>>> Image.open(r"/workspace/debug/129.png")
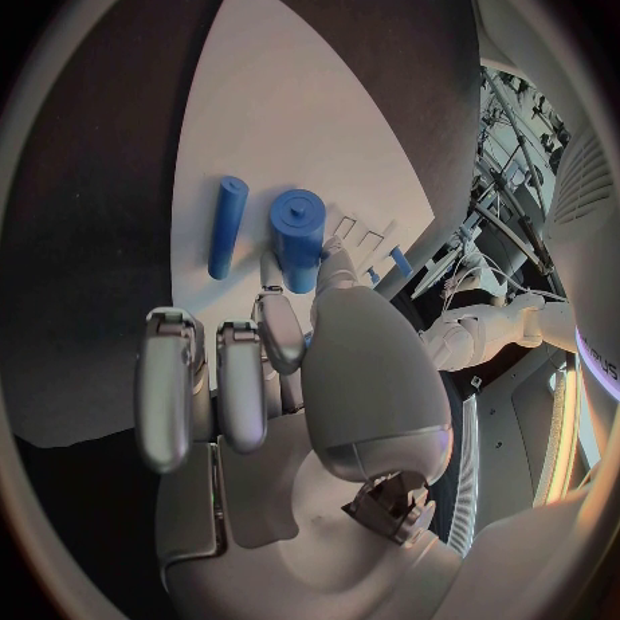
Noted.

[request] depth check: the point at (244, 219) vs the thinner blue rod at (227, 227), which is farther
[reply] the point at (244, 219)
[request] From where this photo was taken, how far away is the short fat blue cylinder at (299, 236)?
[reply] approximately 92 mm
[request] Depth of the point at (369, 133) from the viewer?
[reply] approximately 98 mm
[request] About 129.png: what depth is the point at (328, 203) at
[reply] approximately 129 mm
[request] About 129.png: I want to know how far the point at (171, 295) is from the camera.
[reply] approximately 107 mm
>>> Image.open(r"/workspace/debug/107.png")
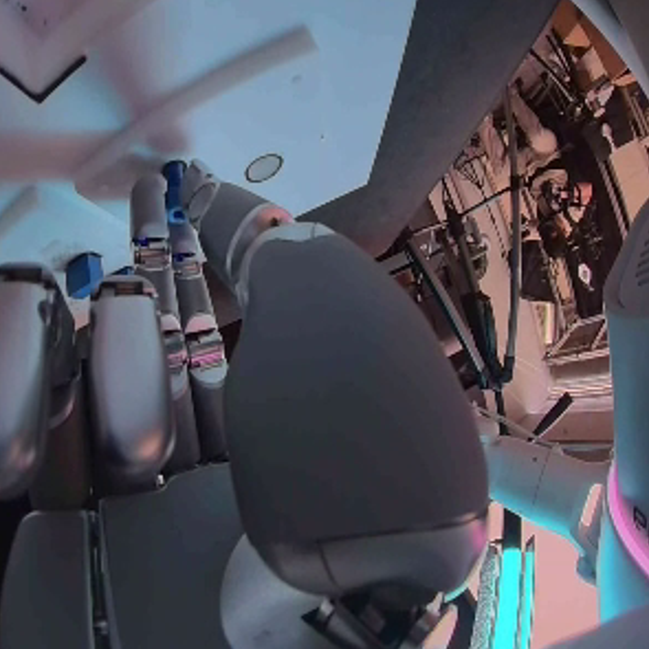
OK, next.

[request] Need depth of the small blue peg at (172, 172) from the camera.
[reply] approximately 109 mm
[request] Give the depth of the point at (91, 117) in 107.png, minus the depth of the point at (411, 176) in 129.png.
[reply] -86 mm
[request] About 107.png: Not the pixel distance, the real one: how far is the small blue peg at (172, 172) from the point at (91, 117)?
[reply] approximately 42 mm
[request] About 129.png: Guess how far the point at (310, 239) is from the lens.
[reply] approximately 95 mm
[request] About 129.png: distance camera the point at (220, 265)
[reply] approximately 96 mm
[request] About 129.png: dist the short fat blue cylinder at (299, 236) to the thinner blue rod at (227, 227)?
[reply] approximately 38 mm
